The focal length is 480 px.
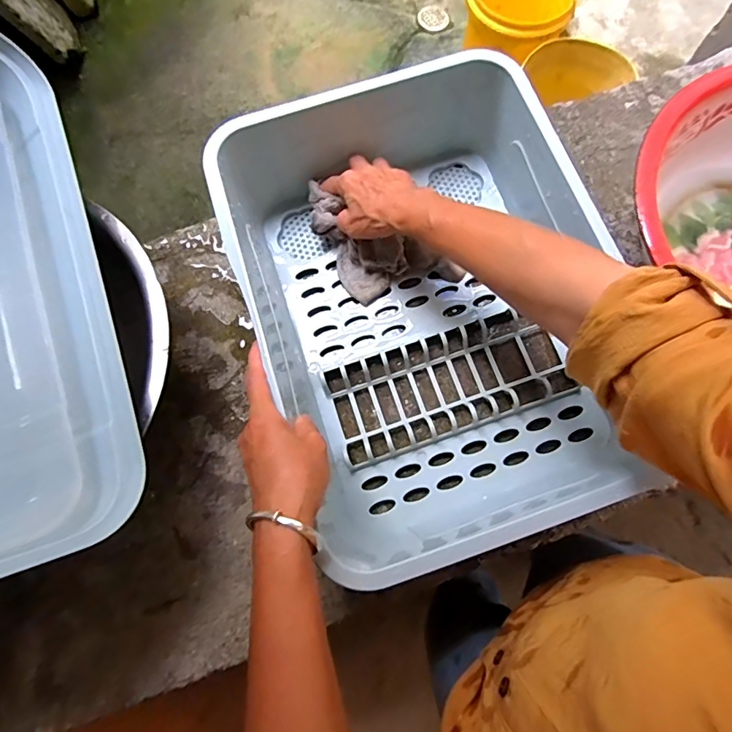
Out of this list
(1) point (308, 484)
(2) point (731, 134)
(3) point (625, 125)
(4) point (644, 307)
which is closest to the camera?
(4) point (644, 307)

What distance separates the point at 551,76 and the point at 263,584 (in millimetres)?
1605

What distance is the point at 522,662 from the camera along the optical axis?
0.356 metres

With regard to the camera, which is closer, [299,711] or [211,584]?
[299,711]

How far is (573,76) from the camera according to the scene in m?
1.335

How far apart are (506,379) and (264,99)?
62.45 inches

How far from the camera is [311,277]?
54.3cm

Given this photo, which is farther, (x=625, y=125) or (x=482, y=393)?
(x=625, y=125)

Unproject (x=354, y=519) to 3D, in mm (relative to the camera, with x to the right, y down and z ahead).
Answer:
(-10, 152, 478)

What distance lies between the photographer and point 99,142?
167.3 centimetres

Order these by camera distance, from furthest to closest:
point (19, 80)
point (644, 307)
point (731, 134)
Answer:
point (731, 134)
point (19, 80)
point (644, 307)

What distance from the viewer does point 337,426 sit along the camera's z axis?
49.8 centimetres

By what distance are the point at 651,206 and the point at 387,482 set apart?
0.363 meters

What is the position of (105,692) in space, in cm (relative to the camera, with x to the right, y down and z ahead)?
(-23.7, 29.9, 46.1)

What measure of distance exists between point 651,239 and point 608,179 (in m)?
0.186

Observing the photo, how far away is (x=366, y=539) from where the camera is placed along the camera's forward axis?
18.65 inches

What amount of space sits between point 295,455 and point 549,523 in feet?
0.659

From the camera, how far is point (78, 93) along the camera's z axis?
1740mm

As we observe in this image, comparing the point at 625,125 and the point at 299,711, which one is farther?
the point at 625,125

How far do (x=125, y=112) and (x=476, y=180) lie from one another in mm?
1596

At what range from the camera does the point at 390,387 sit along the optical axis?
0.508 meters

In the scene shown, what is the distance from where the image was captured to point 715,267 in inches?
20.24

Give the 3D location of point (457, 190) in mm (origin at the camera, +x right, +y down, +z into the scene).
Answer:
(111, -212, 563)
